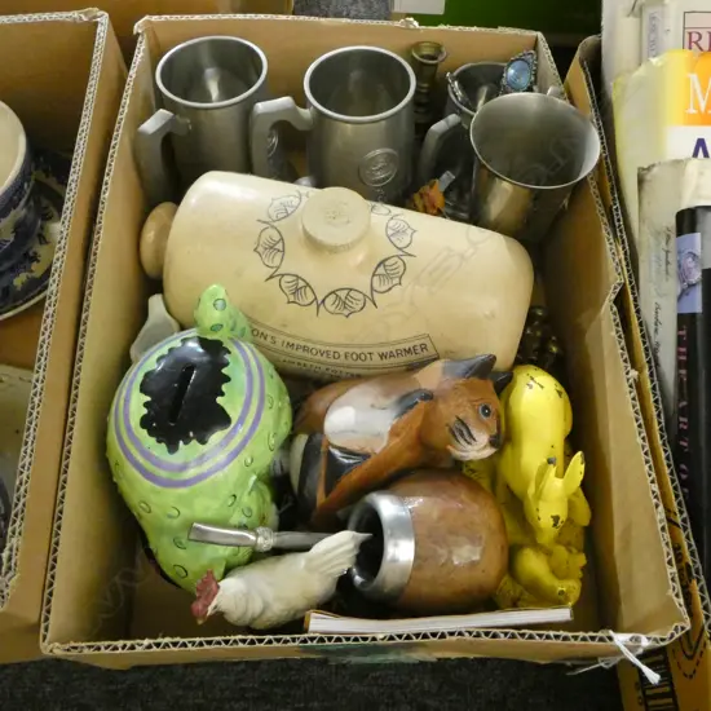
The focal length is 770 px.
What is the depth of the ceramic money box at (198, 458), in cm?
49.7
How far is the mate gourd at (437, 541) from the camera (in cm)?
48.6
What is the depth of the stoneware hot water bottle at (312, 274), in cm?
55.6
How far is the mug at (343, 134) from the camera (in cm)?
64.3
